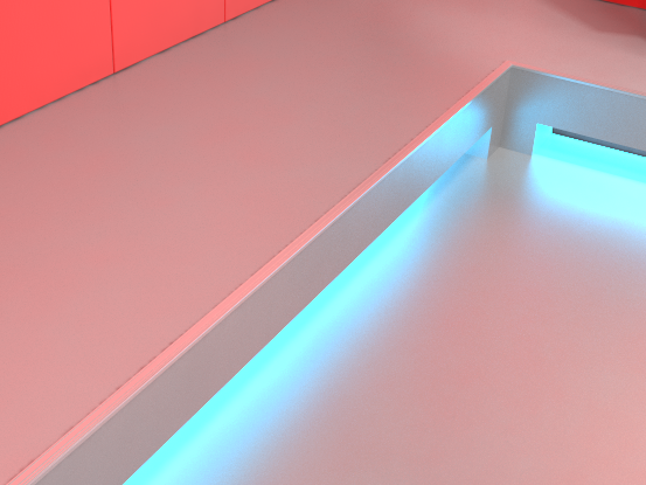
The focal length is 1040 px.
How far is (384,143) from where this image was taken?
7.75 feet

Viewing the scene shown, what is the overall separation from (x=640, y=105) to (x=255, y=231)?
4.20 ft

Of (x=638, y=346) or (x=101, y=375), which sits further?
(x=638, y=346)

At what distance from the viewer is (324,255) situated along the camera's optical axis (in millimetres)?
2045

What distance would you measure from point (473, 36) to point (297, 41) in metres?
0.53

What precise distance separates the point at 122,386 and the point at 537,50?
1857 millimetres

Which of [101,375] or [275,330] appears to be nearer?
[101,375]

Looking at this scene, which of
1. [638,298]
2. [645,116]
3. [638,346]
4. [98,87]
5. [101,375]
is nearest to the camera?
[101,375]

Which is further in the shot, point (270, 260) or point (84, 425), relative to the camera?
point (270, 260)

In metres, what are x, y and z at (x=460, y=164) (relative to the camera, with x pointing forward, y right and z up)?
(2.87, 0.38, 0.22)

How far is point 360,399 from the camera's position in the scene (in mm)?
1955

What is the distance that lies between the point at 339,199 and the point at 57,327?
67cm

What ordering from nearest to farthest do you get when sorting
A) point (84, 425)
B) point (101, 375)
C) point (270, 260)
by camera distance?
point (84, 425) → point (101, 375) → point (270, 260)

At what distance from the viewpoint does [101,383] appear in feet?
5.13

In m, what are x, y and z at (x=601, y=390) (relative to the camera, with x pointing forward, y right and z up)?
(2.01, 0.55, -0.29)

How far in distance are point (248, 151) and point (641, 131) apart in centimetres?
113

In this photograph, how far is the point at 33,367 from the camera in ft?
5.22

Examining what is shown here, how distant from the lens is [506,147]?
2.97 m

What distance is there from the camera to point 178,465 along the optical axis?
5.83 feet

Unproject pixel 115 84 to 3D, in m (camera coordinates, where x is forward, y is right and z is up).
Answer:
(2.56, -0.50, 0.38)

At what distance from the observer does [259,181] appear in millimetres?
2161

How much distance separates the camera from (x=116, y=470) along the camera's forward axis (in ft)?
5.13

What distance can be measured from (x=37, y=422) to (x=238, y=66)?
144 centimetres
